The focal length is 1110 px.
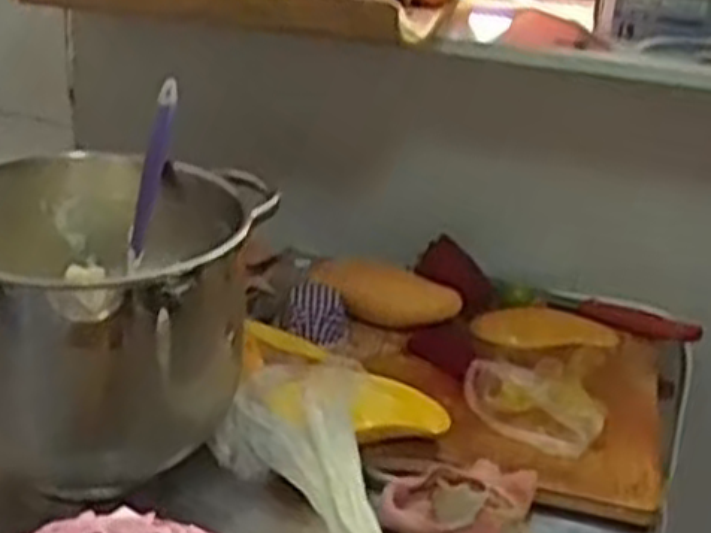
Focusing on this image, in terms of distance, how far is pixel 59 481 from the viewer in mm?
761

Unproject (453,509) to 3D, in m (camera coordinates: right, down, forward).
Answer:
(0.069, 0.172, 0.783)

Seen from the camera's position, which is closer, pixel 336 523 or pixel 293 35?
pixel 336 523

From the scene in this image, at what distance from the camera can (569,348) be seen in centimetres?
103.3

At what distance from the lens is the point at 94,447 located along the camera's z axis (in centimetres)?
74.9

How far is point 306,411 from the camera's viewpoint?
80.5cm

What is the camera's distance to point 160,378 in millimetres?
768

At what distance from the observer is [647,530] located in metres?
0.841

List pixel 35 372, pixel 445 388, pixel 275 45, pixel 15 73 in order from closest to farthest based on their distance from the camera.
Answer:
1. pixel 35 372
2. pixel 445 388
3. pixel 275 45
4. pixel 15 73

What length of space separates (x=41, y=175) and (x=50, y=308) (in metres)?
0.150

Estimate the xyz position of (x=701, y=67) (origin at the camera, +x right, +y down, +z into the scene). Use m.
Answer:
(0.301, -0.173, 0.984)

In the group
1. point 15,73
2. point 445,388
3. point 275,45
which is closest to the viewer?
point 445,388

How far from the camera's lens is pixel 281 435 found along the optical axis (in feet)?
2.591

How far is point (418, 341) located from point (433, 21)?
0.285 meters

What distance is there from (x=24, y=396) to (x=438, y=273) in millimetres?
452

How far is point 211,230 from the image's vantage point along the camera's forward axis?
81.0 cm

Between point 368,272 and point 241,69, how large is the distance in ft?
0.835

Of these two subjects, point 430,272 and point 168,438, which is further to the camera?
point 430,272

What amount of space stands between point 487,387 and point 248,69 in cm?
41.4

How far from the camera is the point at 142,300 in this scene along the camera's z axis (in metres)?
0.721

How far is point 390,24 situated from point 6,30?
0.500m

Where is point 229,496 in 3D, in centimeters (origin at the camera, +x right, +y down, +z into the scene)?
(-9.6, 17.6, 84.0)

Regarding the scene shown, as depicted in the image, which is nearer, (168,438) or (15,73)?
(168,438)
